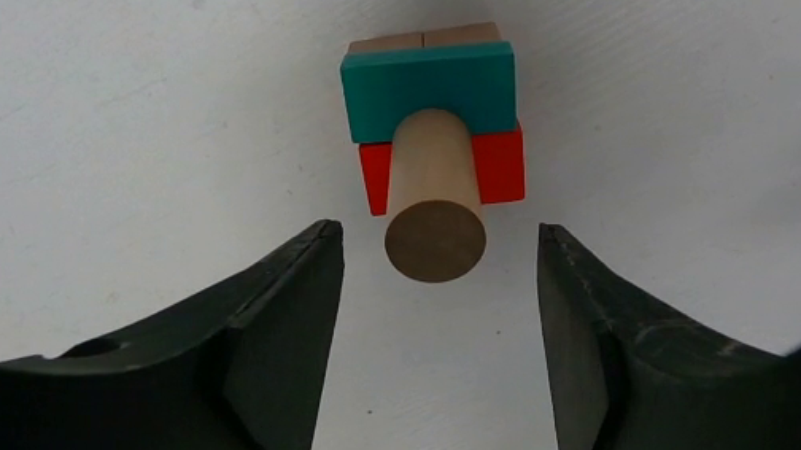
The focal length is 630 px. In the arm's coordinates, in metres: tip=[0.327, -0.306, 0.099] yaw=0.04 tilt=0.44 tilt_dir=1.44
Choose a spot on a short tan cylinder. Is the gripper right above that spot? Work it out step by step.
Short tan cylinder: pixel (434, 240)
Going straight down, the gripper lands at: (437, 236)
Offset right in the image ≈ 0.000 m
Offset up in the image ≈ 0.001 m
Image right, in the arm's axes = (cos(yaw), sin(yaw)) = (cos(0.04), sin(0.04)) = (0.999, 0.040)
Image up, in the arm's axes = (-sin(yaw), cos(yaw)) = (-0.040, 0.999)
Move = offset right × image right + offset up × image up = 0.000 × (0.999, 0.040) + 0.001 × (-0.040, 0.999) = (0.000, 0.001) m
Goal = tip + move = (0.327, -0.306) + (0.000, 0.001) = (0.327, -0.305) m
Length of the move = √(0.000² + 0.001²) = 0.001 m
Lined up (within 0.02 m)? 0.001 < 0.02, so yes
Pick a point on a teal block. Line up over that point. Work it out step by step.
Teal block: pixel (466, 80)
Going straight down, the gripper lands at: (437, 236)
Offset right in the image ≈ 0.011 m
Offset up in the image ≈ 0.024 m
Image right, in the arm's axes = (cos(yaw), sin(yaw)) = (cos(0.04), sin(0.04)) = (0.999, 0.040)
Image up, in the arm's axes = (-sin(yaw), cos(yaw)) = (-0.040, 0.999)
Move = offset right × image right + offset up × image up = 0.011 × (0.999, 0.040) + 0.024 × (-0.040, 0.999) = (0.010, 0.024) m
Goal = tip + move = (0.327, -0.306) + (0.010, 0.024) = (0.337, -0.282) m
Length of the move = √(0.010² + 0.024²) = 0.026 m
Already lined up (within 0.02 m)? 0.026 ≥ 0.02, so no
